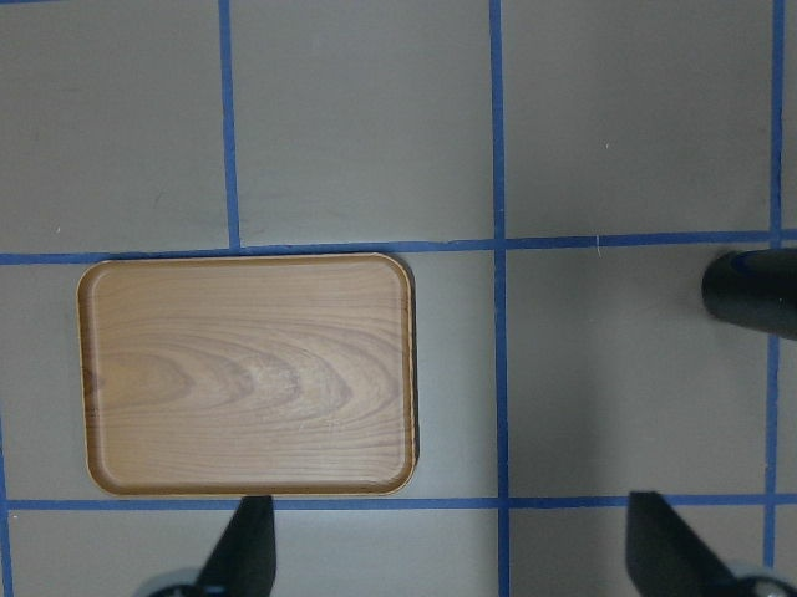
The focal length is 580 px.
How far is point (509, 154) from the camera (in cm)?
51.5
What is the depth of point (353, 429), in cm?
53.7
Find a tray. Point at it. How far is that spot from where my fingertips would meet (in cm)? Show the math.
Where the fingertips would meet: at (446, 507), depth ≈ 16.0 cm
Tray: at (242, 376), depth ≈ 53.8 cm
Forward = object depth - fingertip depth = 53.8 - 16.0 = 37.8 cm
Right of the fingertips ≈ -16.3 cm
Down from the fingertips ≈ 1.5 cm
Total distance = √(forward² + right² + down²) = √(37.8² + (-16.3)² + 1.5²) = 41.2 cm
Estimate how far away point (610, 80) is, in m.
0.507
